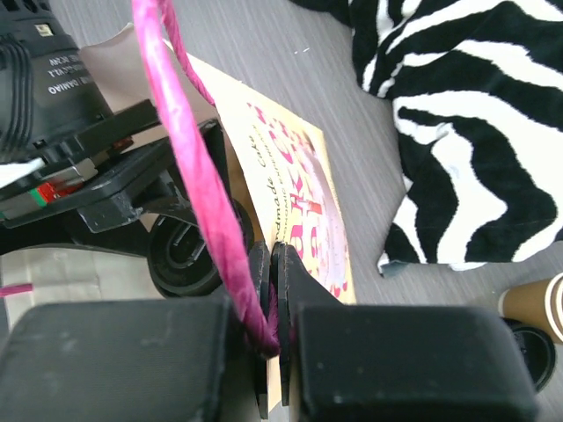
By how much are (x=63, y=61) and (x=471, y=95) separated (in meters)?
0.386

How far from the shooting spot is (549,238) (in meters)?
0.382

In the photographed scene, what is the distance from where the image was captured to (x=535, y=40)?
1.190ft

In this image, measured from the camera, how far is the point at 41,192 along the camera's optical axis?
5.10 inches

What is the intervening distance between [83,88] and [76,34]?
422 mm

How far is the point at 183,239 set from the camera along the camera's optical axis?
248 mm

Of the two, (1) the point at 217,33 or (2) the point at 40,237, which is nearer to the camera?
(2) the point at 40,237

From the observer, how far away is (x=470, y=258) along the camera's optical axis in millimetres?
406

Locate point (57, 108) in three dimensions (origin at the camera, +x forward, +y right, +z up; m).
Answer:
(0.147, -0.097, 0.044)

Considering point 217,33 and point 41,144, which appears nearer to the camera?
point 41,144

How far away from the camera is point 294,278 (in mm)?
101

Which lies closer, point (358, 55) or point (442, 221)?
point (442, 221)

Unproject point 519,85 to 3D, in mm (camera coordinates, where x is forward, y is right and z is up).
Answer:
(366, 254, 134)

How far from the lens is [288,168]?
159 millimetres

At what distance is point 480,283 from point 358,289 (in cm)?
17.5

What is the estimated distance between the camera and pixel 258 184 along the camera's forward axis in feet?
0.421

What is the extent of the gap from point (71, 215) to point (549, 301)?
46.0 cm
